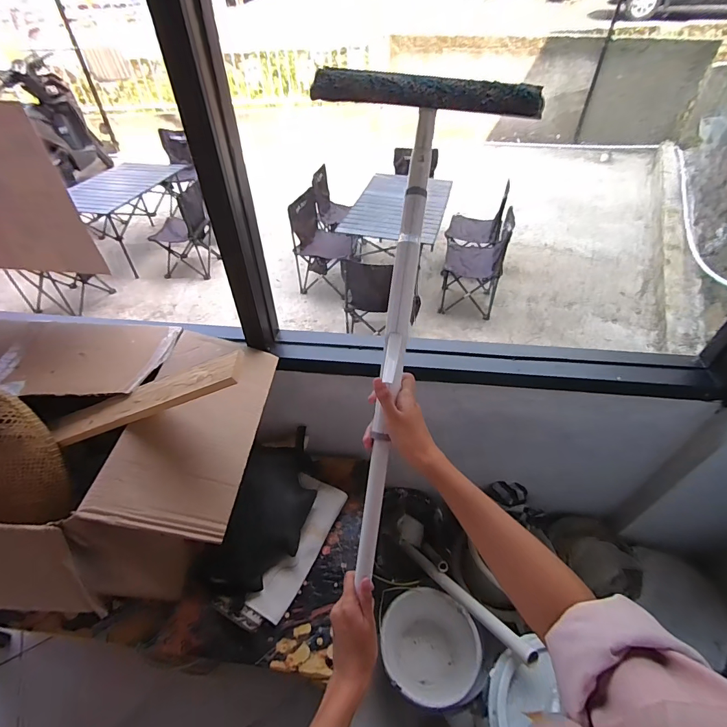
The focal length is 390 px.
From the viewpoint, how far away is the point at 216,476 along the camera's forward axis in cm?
65.7

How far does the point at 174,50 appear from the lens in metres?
0.515

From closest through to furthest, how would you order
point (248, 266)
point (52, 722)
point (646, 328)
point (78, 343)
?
point (248, 266), point (78, 343), point (52, 722), point (646, 328)

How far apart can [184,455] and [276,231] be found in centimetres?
233.6

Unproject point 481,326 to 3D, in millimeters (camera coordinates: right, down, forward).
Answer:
(705, -218, 2302)

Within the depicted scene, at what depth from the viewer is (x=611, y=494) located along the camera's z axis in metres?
1.202

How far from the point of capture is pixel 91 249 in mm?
893

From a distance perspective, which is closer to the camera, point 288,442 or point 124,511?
point 124,511

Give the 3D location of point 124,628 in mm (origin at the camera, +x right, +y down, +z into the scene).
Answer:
(-527, 583, 850)

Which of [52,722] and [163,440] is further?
[52,722]

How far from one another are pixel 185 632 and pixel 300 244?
6.527 feet

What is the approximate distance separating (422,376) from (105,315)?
232.0 cm

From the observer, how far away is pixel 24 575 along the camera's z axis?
0.596 m

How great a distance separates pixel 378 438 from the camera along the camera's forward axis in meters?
0.498

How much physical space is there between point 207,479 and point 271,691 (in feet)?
2.771

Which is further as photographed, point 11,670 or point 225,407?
point 11,670

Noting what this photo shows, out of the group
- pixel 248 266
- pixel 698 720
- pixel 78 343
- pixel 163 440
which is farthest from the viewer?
pixel 78 343

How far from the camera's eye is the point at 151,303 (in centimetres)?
254.8

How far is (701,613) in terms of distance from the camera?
3.556 ft

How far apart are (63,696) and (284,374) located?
108.2 centimetres

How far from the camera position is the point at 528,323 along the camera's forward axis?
7.463ft

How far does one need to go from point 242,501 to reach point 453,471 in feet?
2.143

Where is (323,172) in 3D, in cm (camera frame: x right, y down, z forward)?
(-27.5, -129.4, 261.9)
